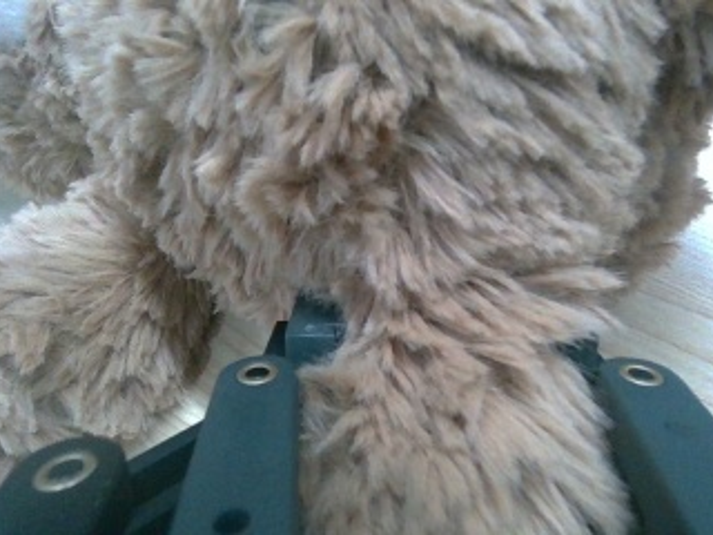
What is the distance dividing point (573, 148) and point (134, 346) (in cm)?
10.0

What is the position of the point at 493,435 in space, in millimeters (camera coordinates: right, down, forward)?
(17, 21, 61)

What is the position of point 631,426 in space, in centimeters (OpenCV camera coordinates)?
(3.4, 2.0, 5.9)

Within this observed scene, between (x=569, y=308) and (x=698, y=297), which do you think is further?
(x=698, y=297)

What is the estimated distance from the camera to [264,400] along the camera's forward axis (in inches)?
2.54

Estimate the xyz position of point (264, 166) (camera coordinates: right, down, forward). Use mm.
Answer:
(-13, -15, 71)

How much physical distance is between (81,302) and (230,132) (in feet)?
0.190

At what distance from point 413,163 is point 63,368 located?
85mm

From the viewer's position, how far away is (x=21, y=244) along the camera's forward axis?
104mm

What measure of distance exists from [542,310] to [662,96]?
39mm

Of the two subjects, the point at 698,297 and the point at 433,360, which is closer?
the point at 433,360

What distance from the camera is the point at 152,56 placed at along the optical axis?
7.3 centimetres

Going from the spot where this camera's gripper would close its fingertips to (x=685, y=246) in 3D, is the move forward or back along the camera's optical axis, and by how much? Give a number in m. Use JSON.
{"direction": "forward", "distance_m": 0.026}

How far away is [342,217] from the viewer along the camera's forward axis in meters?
0.073

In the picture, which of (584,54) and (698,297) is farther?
(698,297)

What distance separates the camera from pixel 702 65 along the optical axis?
0.068m

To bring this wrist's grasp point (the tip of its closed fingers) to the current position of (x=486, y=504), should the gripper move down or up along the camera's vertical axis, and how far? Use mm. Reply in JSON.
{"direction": "down", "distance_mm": 22}

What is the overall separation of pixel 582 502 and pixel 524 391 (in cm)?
1.5

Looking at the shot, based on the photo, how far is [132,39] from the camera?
0.073m

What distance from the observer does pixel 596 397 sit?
67 millimetres

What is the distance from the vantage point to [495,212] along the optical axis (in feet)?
0.225

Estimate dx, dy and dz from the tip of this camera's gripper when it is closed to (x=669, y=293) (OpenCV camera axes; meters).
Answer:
(0.073, 0.001, 0.017)

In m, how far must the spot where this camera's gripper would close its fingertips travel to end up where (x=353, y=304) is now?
0.039

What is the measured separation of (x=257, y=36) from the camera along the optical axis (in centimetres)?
6.6

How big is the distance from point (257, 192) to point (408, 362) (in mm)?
34
